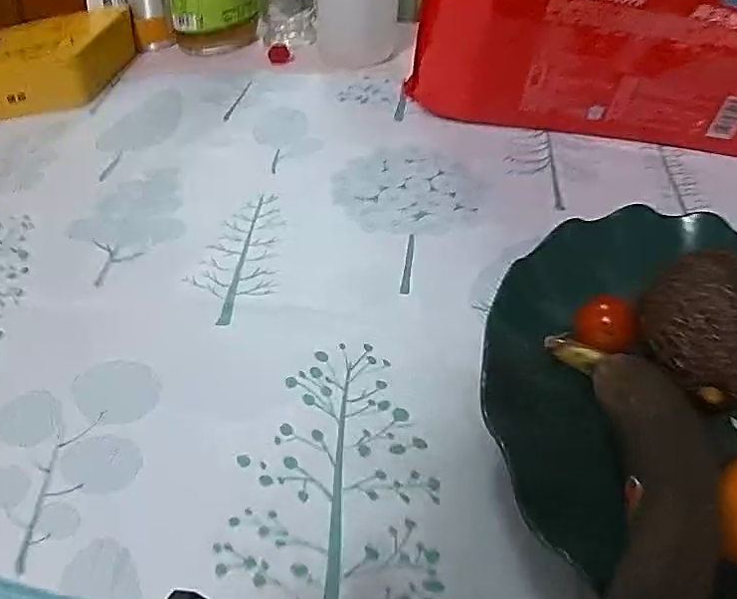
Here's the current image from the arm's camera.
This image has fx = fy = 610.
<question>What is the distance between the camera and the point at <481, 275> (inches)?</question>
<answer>around 11.7 inches</answer>
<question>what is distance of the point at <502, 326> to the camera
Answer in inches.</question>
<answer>around 9.6 inches</answer>
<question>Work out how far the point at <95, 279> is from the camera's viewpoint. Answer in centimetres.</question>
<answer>around 30.0 centimetres</answer>
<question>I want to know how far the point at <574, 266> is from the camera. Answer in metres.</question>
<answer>around 0.278 metres</answer>
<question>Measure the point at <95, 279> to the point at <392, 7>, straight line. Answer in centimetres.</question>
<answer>around 28.8 centimetres</answer>
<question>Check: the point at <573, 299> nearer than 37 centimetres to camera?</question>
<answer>yep</answer>
